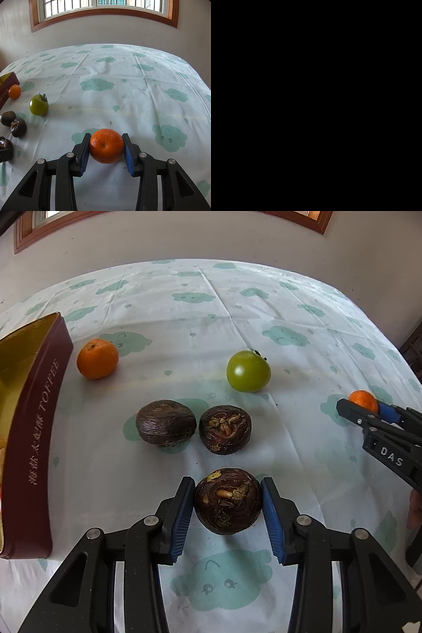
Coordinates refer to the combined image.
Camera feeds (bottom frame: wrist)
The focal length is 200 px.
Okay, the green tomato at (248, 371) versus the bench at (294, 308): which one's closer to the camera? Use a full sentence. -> Of the green tomato at (248, 371) and the bench at (294, 308), nearest the camera position is the green tomato.
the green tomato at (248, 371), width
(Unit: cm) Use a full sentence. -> The breadth of the green tomato at (248, 371) is about 4 centimeters.
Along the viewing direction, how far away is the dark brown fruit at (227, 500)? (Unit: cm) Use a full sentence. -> The dark brown fruit at (227, 500) sits 10 centimeters from the camera.
